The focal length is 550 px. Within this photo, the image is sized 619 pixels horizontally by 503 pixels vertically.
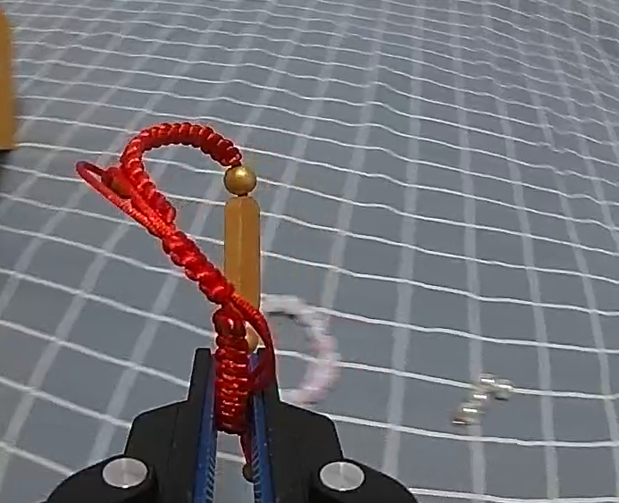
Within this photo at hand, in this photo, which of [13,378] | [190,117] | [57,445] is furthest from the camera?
[190,117]

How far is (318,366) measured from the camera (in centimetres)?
30.7

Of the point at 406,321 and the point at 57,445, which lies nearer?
the point at 57,445

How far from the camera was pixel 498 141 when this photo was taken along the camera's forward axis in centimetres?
51.9

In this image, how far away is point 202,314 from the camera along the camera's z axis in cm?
32.7

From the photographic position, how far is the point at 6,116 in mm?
398

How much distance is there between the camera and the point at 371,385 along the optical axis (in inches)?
12.10

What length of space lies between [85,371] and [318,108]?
1.092ft

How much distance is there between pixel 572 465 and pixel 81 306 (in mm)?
311

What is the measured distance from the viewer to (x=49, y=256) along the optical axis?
13.26 inches

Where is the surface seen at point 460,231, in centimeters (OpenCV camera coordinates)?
(11.7, -1.5, 41.6)

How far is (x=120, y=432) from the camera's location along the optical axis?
26.3cm

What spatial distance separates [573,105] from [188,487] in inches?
25.89

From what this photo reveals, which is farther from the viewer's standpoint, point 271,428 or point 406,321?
point 406,321

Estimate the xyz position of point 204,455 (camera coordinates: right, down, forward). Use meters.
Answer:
(-0.016, 0.033, 0.084)

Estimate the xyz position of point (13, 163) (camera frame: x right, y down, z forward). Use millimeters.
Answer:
(-247, -74, 411)

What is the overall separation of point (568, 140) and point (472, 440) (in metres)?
0.389

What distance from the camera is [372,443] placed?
28.0 centimetres

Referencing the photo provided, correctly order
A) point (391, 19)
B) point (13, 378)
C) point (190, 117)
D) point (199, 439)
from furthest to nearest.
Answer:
point (391, 19)
point (190, 117)
point (13, 378)
point (199, 439)

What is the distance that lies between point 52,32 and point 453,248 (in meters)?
0.530

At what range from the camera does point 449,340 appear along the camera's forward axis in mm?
338

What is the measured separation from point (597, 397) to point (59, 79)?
559mm

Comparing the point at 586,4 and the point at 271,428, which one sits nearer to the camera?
the point at 271,428
